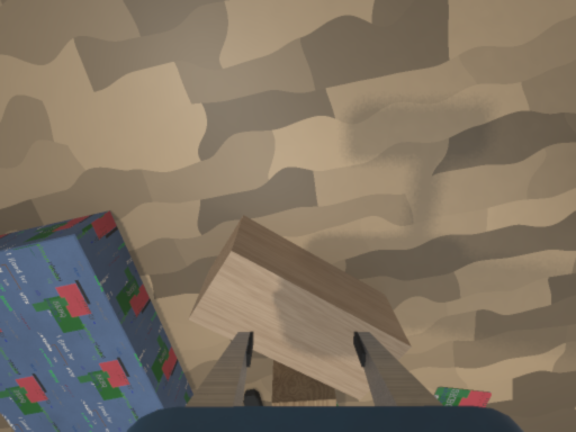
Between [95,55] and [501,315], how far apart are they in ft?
1.172

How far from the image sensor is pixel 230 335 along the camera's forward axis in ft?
0.661

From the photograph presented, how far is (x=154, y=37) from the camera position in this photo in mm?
192

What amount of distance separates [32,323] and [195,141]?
6.44 inches

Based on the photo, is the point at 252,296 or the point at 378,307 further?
the point at 378,307

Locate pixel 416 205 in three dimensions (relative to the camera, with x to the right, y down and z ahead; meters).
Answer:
(0.094, -0.008, 0.233)

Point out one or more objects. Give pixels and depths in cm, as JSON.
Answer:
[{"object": "plug", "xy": [252, 398], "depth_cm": 28.6}, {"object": "box", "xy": [80, 332], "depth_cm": 21.6}, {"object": "block", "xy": [295, 307], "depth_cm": 19.4}]

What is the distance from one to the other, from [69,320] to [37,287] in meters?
0.029

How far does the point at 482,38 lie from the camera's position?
0.195m

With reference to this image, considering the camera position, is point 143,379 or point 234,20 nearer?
point 234,20

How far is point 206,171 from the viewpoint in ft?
0.727

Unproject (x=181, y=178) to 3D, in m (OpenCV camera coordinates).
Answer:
(-0.074, -0.026, 0.223)

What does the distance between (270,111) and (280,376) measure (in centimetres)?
20.4

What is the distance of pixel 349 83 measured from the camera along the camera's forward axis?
0.203 meters

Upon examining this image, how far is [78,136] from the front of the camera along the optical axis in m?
0.212

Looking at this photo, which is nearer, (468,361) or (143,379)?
(143,379)

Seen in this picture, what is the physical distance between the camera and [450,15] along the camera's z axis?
190mm

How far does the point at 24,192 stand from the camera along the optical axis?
0.226m
